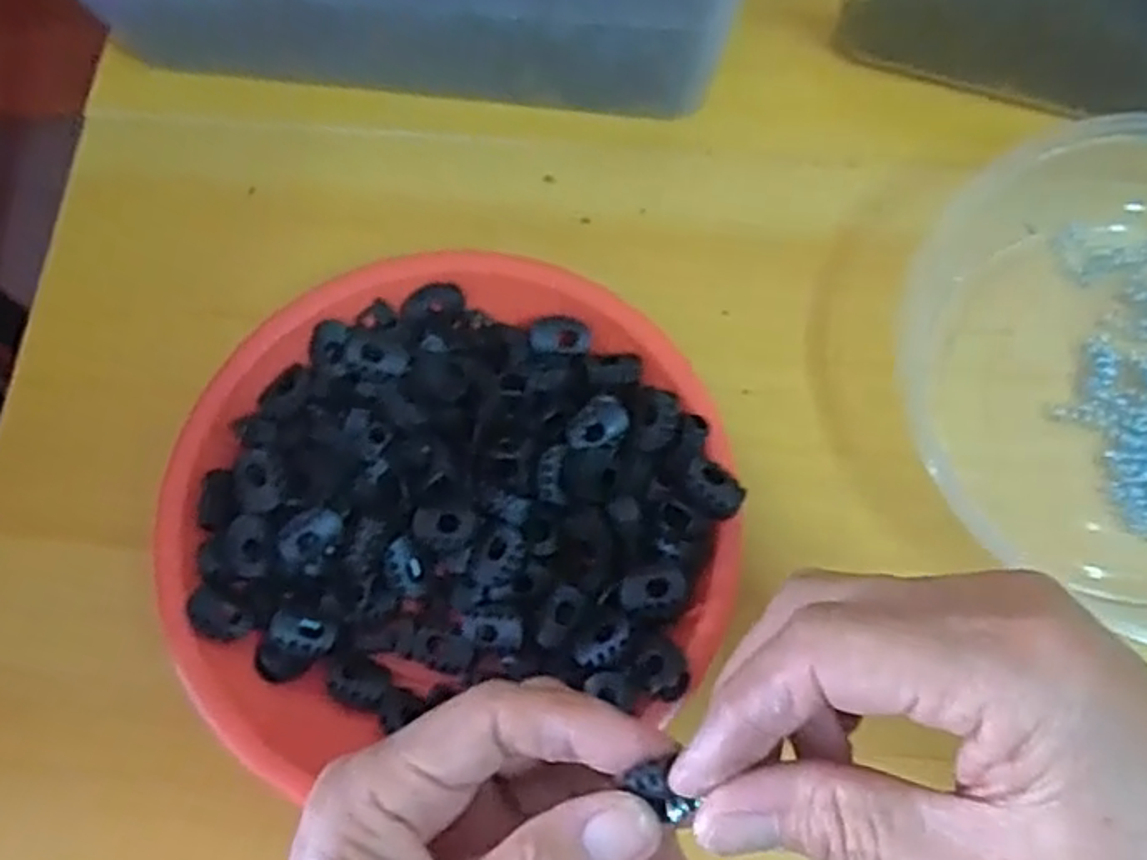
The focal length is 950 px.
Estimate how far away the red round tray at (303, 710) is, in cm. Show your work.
Endpoints: (152, 535), (742, 535)
True size ≈ 20.8 cm
Apparent size = 742 - 152 = 590 px
Distance from the camera = focal length × true size / apparent size = 950 × 20.8 / 590 = 33.5 cm
